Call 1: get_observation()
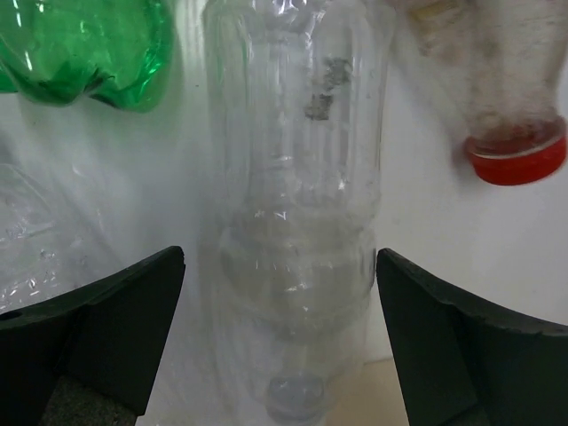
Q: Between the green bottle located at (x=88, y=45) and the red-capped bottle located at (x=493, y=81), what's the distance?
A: 179 mm.
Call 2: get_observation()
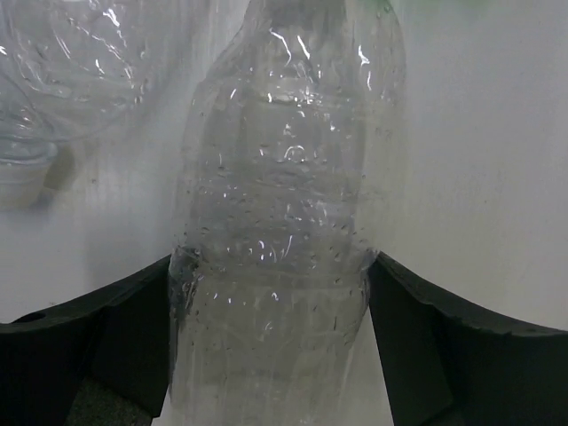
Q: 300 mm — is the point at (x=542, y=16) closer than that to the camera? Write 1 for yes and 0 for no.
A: 1
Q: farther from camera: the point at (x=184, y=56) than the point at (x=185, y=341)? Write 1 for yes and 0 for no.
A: 0
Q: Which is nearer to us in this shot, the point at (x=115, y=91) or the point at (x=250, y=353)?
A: The point at (x=115, y=91).
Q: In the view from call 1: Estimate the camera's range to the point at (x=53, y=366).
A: 69 mm.
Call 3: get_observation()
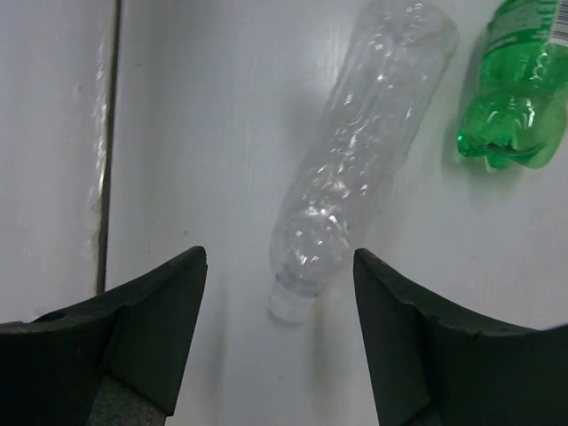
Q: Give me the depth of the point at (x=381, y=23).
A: 272 mm.
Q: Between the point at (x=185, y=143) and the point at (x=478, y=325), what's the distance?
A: 246 mm.
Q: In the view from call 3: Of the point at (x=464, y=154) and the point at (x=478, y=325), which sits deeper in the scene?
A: The point at (x=464, y=154).
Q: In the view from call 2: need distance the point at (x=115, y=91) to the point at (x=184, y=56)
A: 29 mm.
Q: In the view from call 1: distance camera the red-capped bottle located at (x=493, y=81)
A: 176 mm.
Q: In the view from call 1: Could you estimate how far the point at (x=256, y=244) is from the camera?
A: 175 mm.
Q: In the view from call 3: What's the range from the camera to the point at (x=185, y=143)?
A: 270 mm.
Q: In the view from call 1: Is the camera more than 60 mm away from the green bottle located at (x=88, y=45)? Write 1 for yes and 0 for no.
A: 1
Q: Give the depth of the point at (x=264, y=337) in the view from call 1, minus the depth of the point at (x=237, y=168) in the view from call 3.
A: -74 mm.
